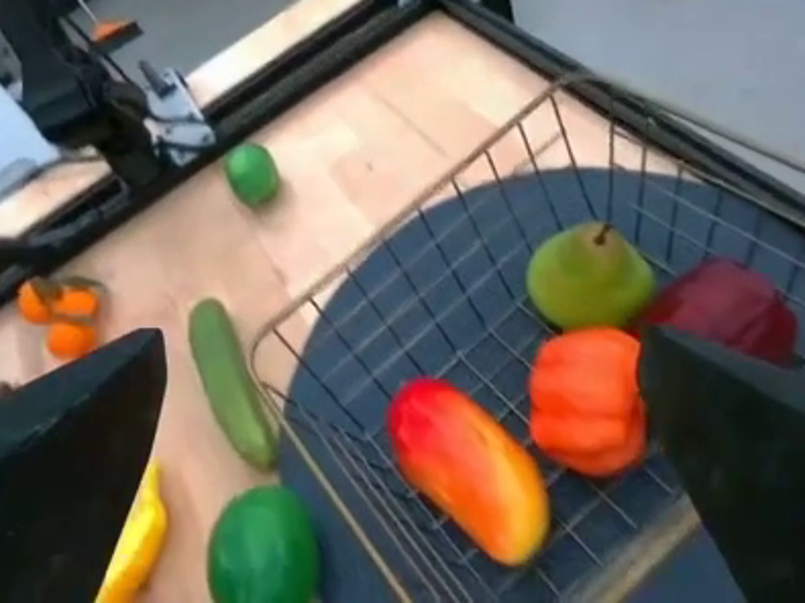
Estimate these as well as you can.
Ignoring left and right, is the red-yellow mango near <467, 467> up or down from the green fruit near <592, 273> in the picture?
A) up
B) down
B) down
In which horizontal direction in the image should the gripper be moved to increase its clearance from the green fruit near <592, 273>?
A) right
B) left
B) left
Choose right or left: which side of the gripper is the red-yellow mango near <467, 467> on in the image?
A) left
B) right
B) right
